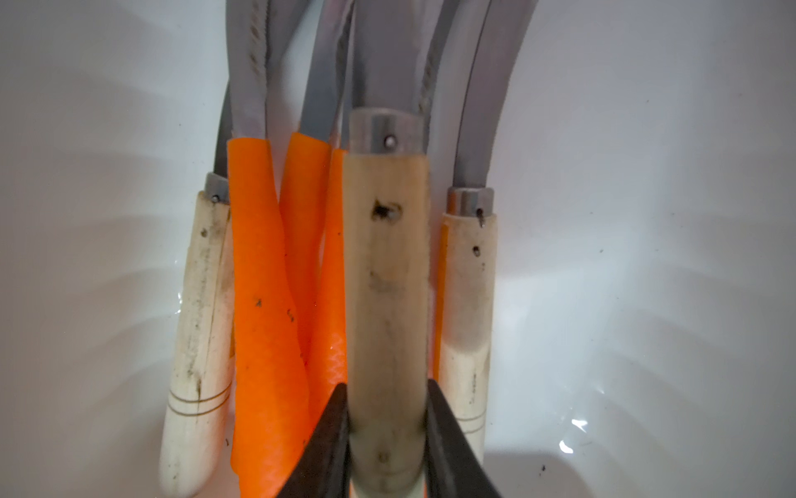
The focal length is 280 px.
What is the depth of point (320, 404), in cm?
10.8
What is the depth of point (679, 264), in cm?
11.2
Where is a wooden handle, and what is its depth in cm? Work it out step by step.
Location: (468, 251)
Endpoints: (436, 335), (491, 338)
Apparent size = √((491 − 436)² + (338 − 335)²) = 55 px
Actual size ≈ 2.1 cm
Distance from the camera = focal length × actual size / apparent size = 280 × 2.1 / 55 = 10.7 cm
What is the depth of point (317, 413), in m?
0.11
